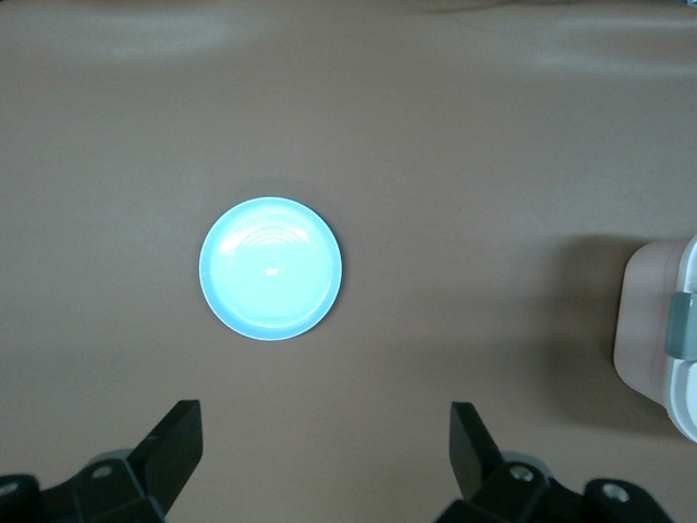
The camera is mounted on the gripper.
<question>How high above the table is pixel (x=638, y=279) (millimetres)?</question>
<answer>50</answer>
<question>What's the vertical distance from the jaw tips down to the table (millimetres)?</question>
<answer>399</answer>
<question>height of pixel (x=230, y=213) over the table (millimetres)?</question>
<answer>19</answer>
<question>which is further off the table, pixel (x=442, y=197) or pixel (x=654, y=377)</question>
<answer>pixel (x=654, y=377)</answer>
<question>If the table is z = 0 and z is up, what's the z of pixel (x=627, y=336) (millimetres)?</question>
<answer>41</answer>
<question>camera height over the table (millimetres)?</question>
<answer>563</answer>
